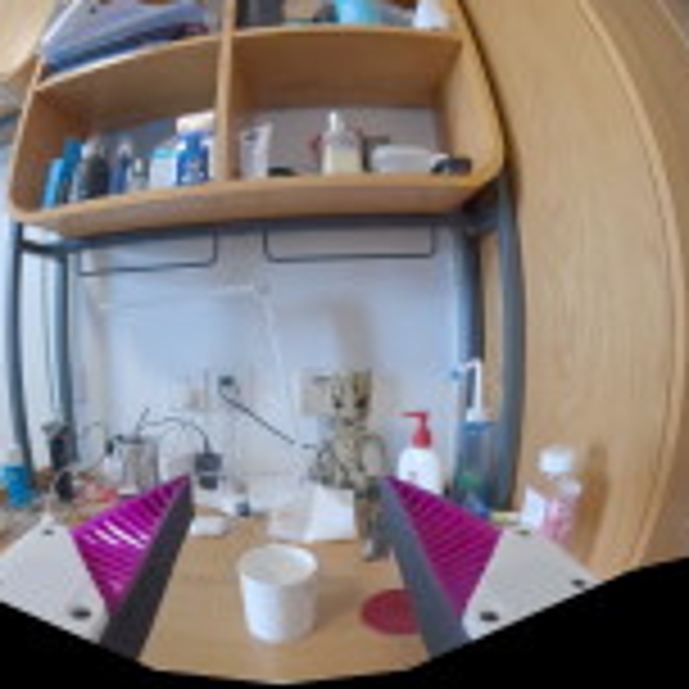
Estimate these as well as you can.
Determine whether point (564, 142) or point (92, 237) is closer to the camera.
Point (564, 142).
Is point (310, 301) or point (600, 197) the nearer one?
Point (600, 197).
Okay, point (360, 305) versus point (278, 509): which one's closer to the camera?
Point (278, 509).
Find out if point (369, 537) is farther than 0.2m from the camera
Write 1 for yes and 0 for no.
1
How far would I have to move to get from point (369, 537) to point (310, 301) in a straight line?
0.424m.
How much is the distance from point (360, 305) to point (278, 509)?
0.391m.
